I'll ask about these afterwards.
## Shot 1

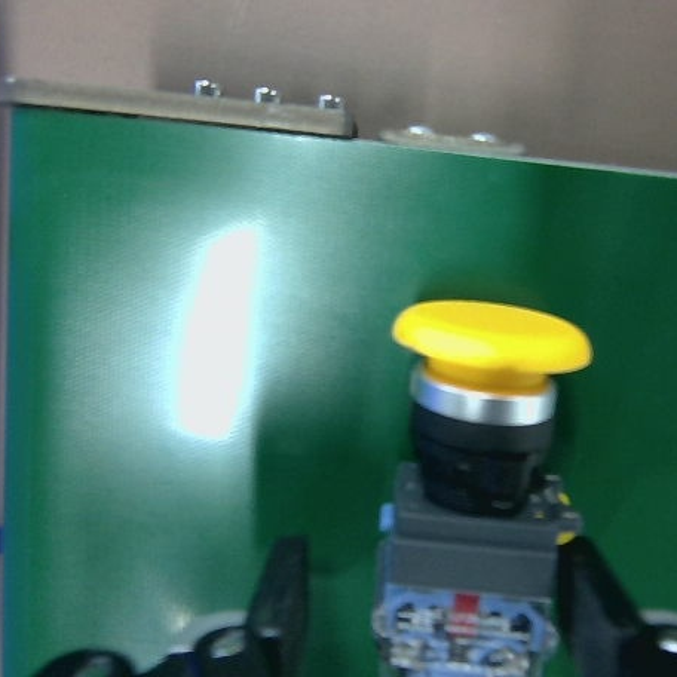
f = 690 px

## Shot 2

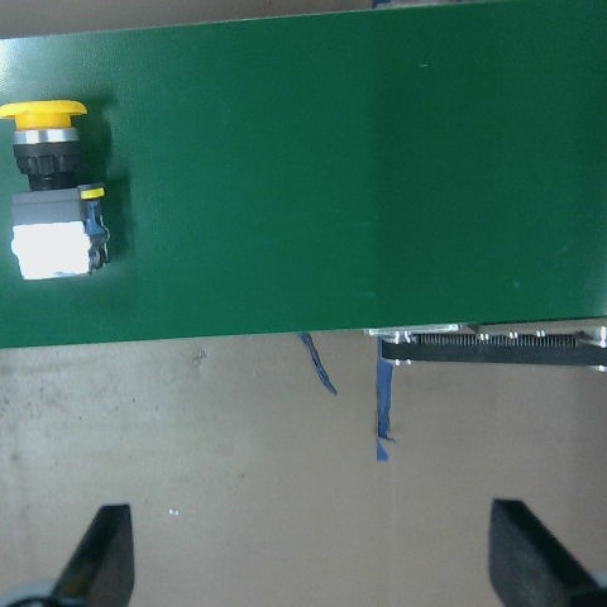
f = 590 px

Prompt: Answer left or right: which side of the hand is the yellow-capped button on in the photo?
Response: Left.

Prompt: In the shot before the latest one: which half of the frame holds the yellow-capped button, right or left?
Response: Right.

